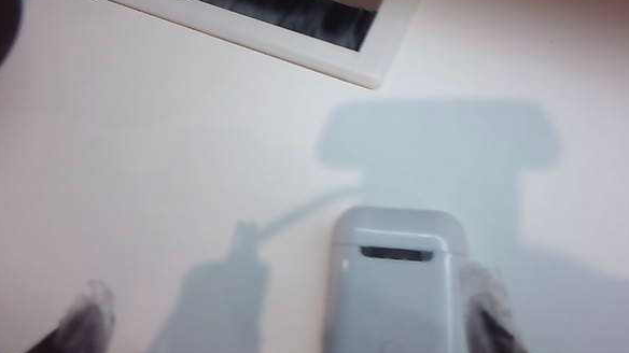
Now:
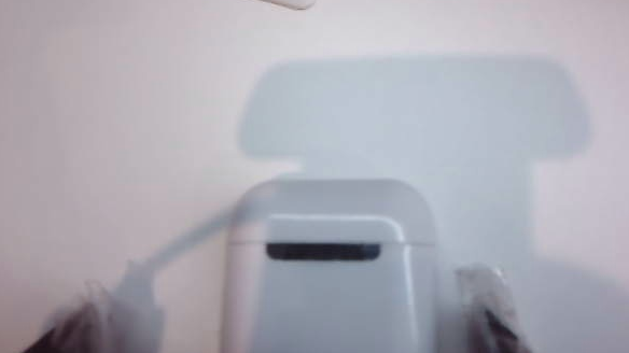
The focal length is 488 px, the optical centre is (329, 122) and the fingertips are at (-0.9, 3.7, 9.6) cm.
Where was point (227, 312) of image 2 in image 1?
[332, 290]
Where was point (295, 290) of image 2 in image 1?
[378, 277]
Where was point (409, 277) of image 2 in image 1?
[449, 275]
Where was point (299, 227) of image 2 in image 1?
[381, 237]
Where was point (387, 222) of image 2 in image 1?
[436, 237]
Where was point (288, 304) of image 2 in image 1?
[374, 285]
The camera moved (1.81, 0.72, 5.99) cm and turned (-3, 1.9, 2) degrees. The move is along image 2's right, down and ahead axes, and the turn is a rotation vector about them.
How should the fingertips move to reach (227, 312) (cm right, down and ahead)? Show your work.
Same point in image 1: (332, 290)
Lens distortion: small
With the camera's turn undone = (332, 290) rotated by (3, -1.9, -2) degrees = (321, 262)
Parallax in x = 321 - 227 = 94 px
Pixels from centre = 321 - 329 = -8 px
Depth = (focal length * move right - pixels from centre * move ahead) / parallax = (488 * 1.81 - (-8) * 5.99) / 94 = (883.28 - (-47.92)) / 94 = 931.2 / 94 = 9.9 cm
Right of the camera = (x - centre x) * depth / focal length = (227 - 329) * 9.9 / 488 = -2.1 cm
Down from the camera = (y - centre y) * depth / focal length = (312 - 122) * 9.9 / 488 = 3.9 cm
From the fingertips = (right, down, depth) - fingertips = (-2.1, 3.9, 9.9) - (-0.9, 3.7, 9.6) = (-1.2, 0.2, 0.3) cm
Would the fingertips close on that exact spot? yes
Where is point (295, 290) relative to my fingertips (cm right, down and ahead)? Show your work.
Same point in image 1: (378, 277)
Lens distortion: small
With the camera's turn undone = (378, 277) rotated by (3, -1.9, -2) degrees = (366, 247)
Parallax in x = 366 - 295 = 71 px
Pixels from centre = 366 - 329 = 37 px
Depth = (focal length * move right - pixels from centre * move ahead) / parallax = (488 * 1.81 - 37 * 5.99) / 71 = (883.28 - 221.63) / 71 = 661.65 / 71 = 9.3 cm
Right of the camera = (x - centre x) * depth / focal length = (295 - 329) * 9.3 / 488 = -0.6 cm
Down from the camera = (y - centre y) * depth / focal length = (290 - 122) * 9.3 / 488 = 3.2 cm
From the fingertips = (right, down, depth) - fingertips = (-0.6, 3.2, 9.3) - (-0.9, 3.7, 9.6) = (0.3, -0.5, -0.3) cm
Would the fingertips close on that exact spot? yes
